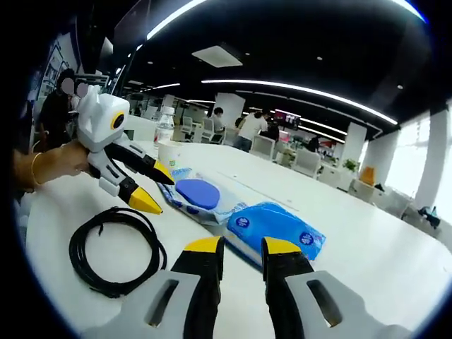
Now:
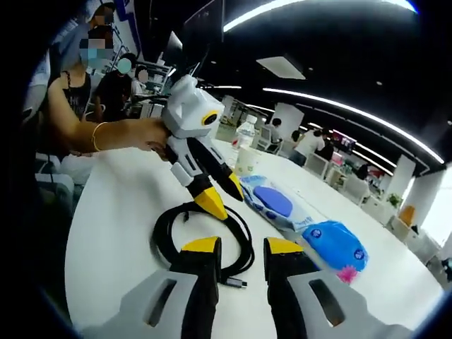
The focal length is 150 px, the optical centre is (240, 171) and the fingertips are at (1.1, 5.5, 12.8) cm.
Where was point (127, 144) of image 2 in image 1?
[59, 173]
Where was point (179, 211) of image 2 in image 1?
[91, 226]
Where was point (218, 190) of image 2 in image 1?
[147, 188]
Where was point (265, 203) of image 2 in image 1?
[186, 197]
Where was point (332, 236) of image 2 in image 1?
[265, 221]
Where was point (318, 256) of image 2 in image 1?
[250, 248]
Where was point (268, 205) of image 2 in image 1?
[190, 199]
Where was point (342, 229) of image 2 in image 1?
[276, 210]
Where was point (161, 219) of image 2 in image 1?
[74, 239]
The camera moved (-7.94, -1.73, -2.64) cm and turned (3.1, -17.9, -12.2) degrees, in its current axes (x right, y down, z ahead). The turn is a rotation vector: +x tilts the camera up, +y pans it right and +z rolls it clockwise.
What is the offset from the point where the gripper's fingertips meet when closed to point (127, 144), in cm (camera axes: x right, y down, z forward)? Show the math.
Same point in image 1: (59, 173)
Lens distortion: too large to triangulate
Depth ≈ 19.7 cm
Right of the camera ≈ -19.1 cm
Down from the camera ≈ -4.6 cm
Offset = (right, down, depth) − fingertips = (-19.1, -4.6, 19.7) − (1.1, 5.5, 12.8) = (-20.2, -10.1, 6.9) cm
Would closing now pinch that exact spot? no
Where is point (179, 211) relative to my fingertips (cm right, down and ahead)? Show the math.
Same point in image 1: (91, 226)
Lens distortion: too large to triangulate
Depth ≈ 19.3 cm
Right of the camera ≈ -8.6 cm
Down from the camera ≈ 5.6 cm
Offset = (right, down, depth) − fingertips = (-8.6, 5.6, 19.3) − (1.1, 5.5, 12.8) = (-9.7, 0.1, 6.5) cm
Would closing now pinch that exact spot? no
